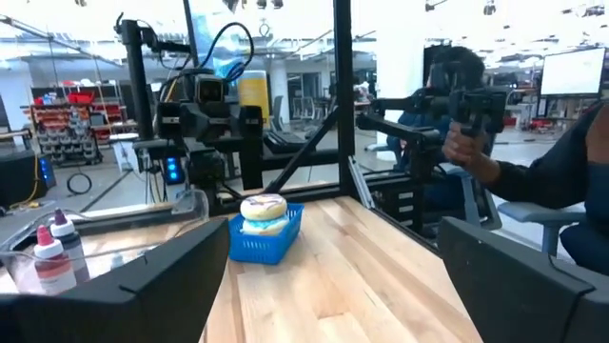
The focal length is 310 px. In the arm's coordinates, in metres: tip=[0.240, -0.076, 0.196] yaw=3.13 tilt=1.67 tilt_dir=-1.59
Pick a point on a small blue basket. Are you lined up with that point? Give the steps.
Small blue basket: at (269, 244)
Going straight down, the gripper lands: below the image
Error right in the image: about -0.082 m
Error up in the image: about 0.347 m
Image right, in the arm's axes = (cos(yaw), sin(yaw)) = (cos(3.13), sin(3.13)) = (-1.000, 0.012)
Image up, in the arm's axes = (-sin(yaw), cos(yaw)) = (-0.012, -1.000)
Move = error right * image right + error up * image up = -0.082 * (-1.000, 0.012) + 0.347 * (-0.012, -1.000) = (0.078, -0.348) m
Target = tip + move = (0.240, -0.076) + (0.078, -0.348) = (0.318, -0.424) m
Distance to move = sqrt(0.078^2 + (-0.348)^2) = 0.357 m
Lined up (within 0.02 m)? 0.357 >= 0.02, so no
